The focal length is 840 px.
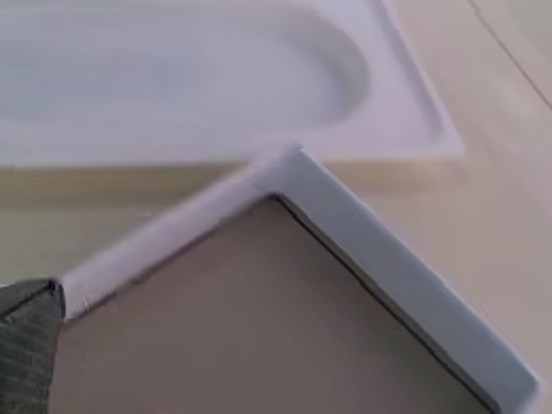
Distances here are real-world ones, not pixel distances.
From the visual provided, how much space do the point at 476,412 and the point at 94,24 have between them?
165 millimetres

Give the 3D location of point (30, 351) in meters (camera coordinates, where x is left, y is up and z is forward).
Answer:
(0.027, -0.016, 0.090)

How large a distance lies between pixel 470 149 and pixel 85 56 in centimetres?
13.3

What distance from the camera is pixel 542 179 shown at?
29.6cm

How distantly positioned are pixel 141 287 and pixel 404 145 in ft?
0.365

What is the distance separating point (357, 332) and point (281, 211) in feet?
0.139

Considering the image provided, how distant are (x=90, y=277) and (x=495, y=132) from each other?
0.543 ft

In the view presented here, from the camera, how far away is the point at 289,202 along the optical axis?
0.800 feet

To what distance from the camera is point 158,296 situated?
0.210 m

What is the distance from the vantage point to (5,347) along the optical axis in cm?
8.2

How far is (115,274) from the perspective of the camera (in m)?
0.210

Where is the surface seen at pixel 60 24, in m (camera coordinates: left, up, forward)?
(0.067, 0.057, 0.264)

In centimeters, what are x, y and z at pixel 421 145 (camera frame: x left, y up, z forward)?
(-4.9, 2.0, 28.3)

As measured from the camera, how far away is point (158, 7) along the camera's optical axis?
284 mm

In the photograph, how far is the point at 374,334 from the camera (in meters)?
0.224

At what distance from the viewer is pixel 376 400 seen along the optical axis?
8.32 inches

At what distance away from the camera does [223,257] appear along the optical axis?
22.4 centimetres

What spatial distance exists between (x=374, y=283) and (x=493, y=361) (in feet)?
0.127
